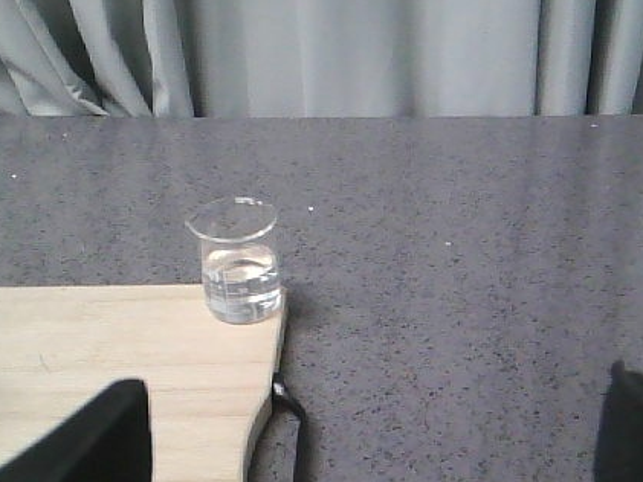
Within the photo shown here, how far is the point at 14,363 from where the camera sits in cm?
42.9

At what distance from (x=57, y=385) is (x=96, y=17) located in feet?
1.369

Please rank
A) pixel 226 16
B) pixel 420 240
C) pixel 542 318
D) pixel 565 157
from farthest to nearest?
pixel 226 16
pixel 565 157
pixel 420 240
pixel 542 318

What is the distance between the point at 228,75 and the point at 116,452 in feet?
2.326

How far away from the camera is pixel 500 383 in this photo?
41.4 cm

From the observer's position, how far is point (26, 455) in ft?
0.306

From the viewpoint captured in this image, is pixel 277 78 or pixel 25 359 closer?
pixel 25 359

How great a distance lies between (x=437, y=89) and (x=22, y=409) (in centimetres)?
50.6

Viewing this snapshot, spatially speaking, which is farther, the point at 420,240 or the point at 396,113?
the point at 396,113

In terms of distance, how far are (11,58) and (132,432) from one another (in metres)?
0.738

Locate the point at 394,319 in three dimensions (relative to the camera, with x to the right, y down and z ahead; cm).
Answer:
(4.6, 5.0, 46.9)

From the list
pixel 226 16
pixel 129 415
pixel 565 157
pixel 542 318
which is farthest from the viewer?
pixel 226 16

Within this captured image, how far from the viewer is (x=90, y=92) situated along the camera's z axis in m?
0.773

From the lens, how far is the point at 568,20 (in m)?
0.691

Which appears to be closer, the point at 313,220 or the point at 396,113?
the point at 313,220

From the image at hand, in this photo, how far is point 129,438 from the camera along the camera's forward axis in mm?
106

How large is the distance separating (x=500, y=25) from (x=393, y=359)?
405mm

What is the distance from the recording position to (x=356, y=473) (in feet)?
1.201

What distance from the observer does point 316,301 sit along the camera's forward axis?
19.36 inches

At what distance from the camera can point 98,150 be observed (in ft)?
2.327

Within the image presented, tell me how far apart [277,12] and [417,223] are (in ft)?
0.947

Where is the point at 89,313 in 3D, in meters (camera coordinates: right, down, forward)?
(-0.138, 0.043, 0.464)

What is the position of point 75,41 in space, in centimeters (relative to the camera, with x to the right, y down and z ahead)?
(-23.6, -19.3, 74.6)
